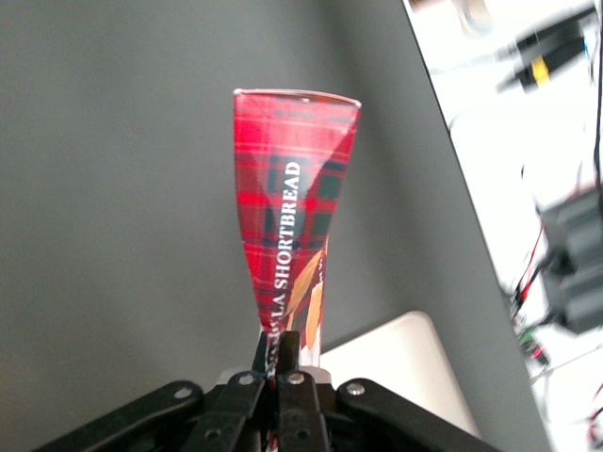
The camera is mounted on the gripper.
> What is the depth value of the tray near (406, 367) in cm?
69.2
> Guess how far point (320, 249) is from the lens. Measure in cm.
13.1
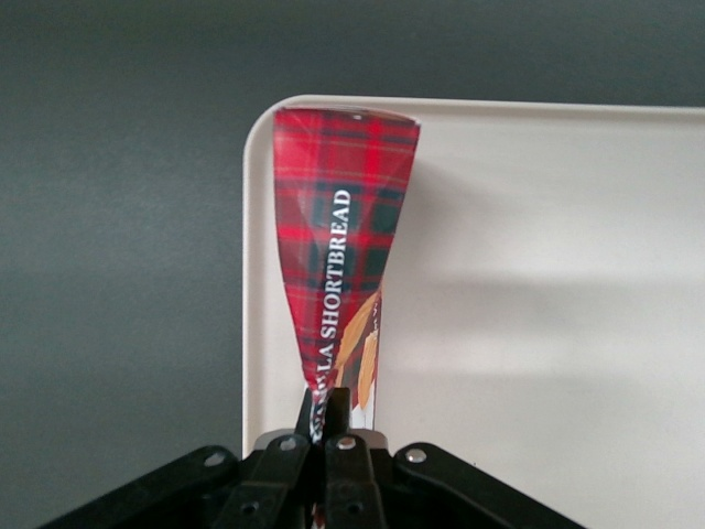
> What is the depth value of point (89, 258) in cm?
24.5
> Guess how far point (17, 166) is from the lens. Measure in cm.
24.0
